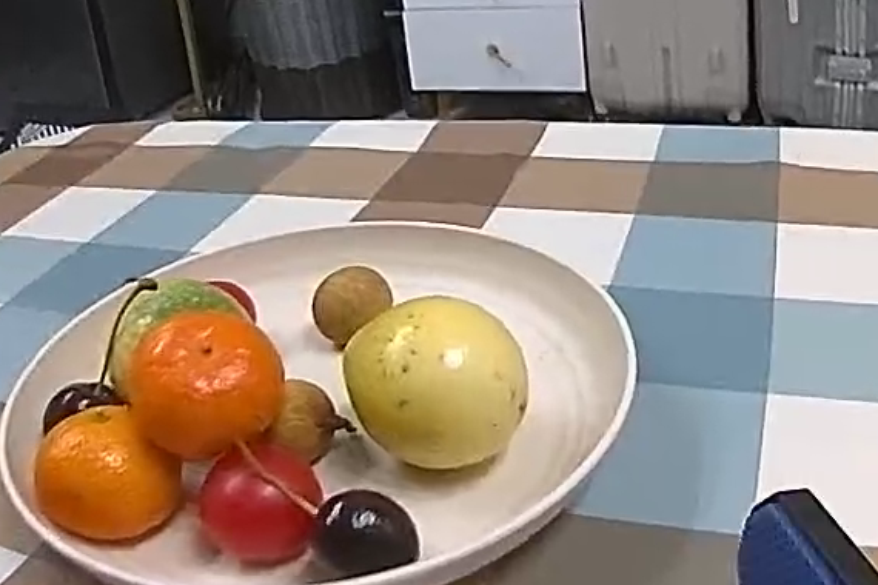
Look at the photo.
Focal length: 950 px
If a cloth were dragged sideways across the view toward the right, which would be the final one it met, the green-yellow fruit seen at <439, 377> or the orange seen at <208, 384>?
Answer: The green-yellow fruit
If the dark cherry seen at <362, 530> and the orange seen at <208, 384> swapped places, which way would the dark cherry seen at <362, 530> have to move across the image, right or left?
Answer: Left
